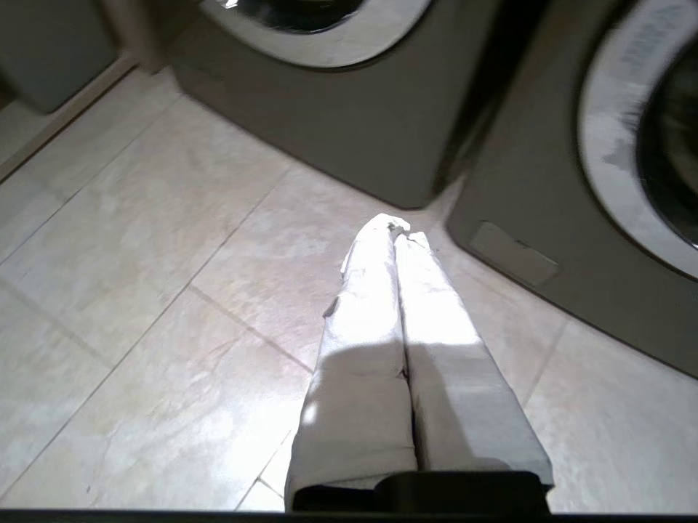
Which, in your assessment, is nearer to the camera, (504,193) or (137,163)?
(504,193)

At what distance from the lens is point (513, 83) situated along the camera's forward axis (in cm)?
64.8

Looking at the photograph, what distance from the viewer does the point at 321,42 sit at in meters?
0.746

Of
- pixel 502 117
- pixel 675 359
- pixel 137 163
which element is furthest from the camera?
pixel 137 163

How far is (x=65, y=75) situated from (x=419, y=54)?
2.768 feet

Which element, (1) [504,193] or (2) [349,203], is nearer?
(1) [504,193]

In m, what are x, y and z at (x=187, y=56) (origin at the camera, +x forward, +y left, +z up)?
(1.024, 0.347, 0.442)

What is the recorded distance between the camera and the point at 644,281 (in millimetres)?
747

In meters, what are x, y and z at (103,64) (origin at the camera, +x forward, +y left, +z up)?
(1.161, 0.599, 0.482)

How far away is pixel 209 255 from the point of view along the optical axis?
101.1 cm

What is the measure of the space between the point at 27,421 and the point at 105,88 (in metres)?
0.798

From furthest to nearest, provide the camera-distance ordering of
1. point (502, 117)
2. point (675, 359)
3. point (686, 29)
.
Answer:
point (675, 359) > point (502, 117) > point (686, 29)

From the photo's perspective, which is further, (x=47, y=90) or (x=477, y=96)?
(x=47, y=90)

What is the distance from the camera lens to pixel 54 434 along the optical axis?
2.834ft

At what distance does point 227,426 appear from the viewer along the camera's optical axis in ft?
2.842

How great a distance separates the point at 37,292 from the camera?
97.9 cm

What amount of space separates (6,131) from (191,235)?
0.495m

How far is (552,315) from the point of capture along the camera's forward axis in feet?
3.106

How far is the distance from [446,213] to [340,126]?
0.976 feet

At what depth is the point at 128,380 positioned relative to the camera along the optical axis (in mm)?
903

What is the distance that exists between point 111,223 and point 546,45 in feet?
2.995

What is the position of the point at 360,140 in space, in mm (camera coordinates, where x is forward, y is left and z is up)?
(914, -22, 233)

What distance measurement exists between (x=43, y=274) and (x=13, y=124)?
37.1 centimetres
